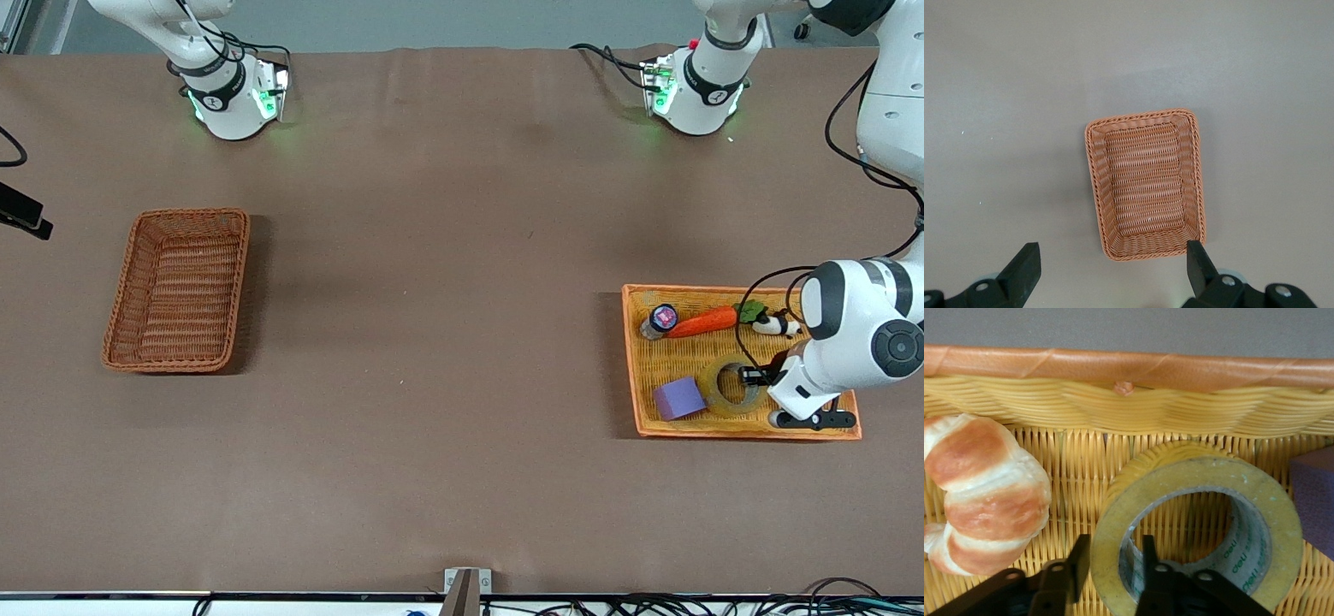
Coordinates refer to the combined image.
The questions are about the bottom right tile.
1. Is the croissant located at (982,494) or is the tape located at (1200,520) the farther one from the camera?
the tape
2. Is the spot at pixel (1217,542) or is the spot at pixel (1206,349) the farther one from the camera?
the spot at pixel (1217,542)
3. Is the spot at pixel (1169,555) or is the spot at pixel (1234,343) the farther one from the camera?
the spot at pixel (1169,555)
